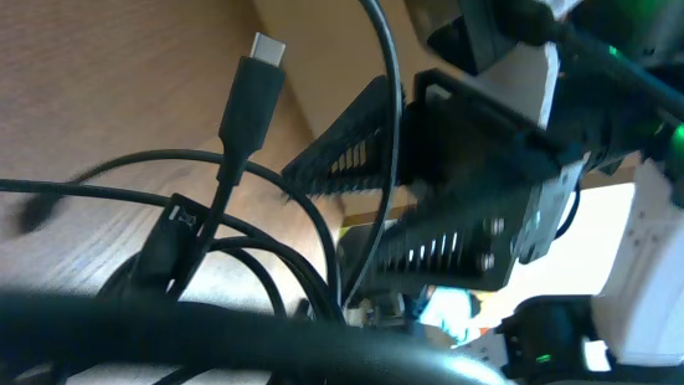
Which is the more distant of the spot at <437, 0> and the spot at <47, 114>? Answer: The spot at <47, 114>, it's more distant.
camera to the spot at <230, 42> distance pls Answer: Depth: 26.4 inches.
Guess how far the spot at <512, 215> is from the lens. Answer: Depth: 5.9 inches.
From the spot at <47, 114>, how far is the spot at <512, 215>? Answer: That's roughly 15.5 inches.
For my depth test, please say which of the spot at <344, 47> and the spot at <454, 236> is the farther object. Answer: I think the spot at <344, 47>.
Can you tell how far the spot at <376, 268> is from the camera? Answer: Roughly 6.2 inches.
